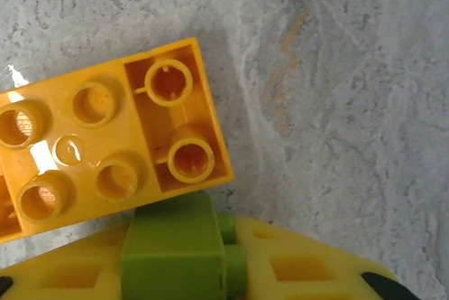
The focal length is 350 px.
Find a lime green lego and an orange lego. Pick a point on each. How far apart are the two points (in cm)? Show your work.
Lime green lego: at (181, 273), depth ≈ 6.3 cm
Orange lego: at (121, 134), depth ≈ 7.3 cm
Difference across the image ≈ 2.7 cm
Depth difference = 7.3 − 6.3 = 1.0 cm
Total distance = √(difference across the image² + depth difference²) = √(2.7² + 1.0²) = 2.9 cm
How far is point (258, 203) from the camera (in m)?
0.095
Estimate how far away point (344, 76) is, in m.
0.092
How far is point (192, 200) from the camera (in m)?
0.089
